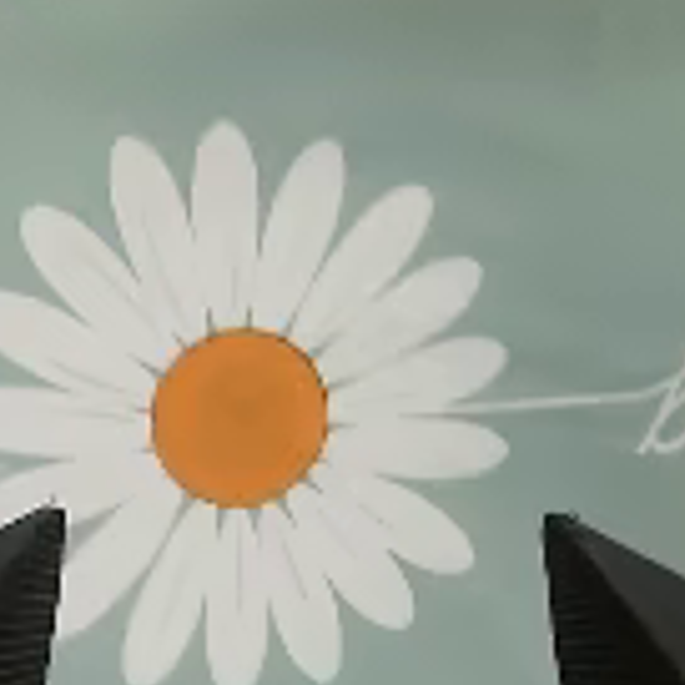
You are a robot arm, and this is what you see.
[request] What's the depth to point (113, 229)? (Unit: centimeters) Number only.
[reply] 24.3
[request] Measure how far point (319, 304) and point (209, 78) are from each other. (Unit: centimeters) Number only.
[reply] 5.2
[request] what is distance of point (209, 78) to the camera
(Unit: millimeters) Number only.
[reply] 244
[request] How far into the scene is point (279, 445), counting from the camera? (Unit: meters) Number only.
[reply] 0.258
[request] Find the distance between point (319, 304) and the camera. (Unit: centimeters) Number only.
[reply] 25.6
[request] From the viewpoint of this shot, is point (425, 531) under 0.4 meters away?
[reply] yep
